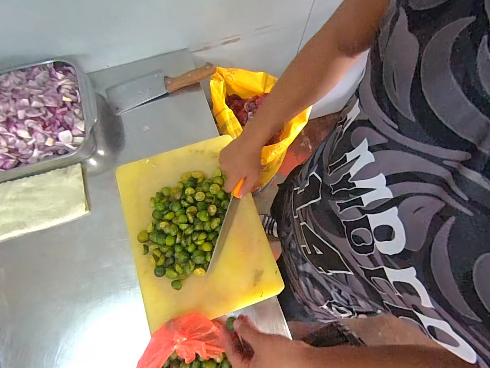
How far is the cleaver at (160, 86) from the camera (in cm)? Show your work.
Opposite edges: (111, 105), (212, 64)
Physical size ≈ 30.3 cm
Size in pixels = sqrt((212 - 111)^2 + (105 - 64)^2) = 109 px
Focal length ≈ 240 px
Depth = focal length * physical size / size in pixels = 240 * 30.3 / 109 = 66.7 cm
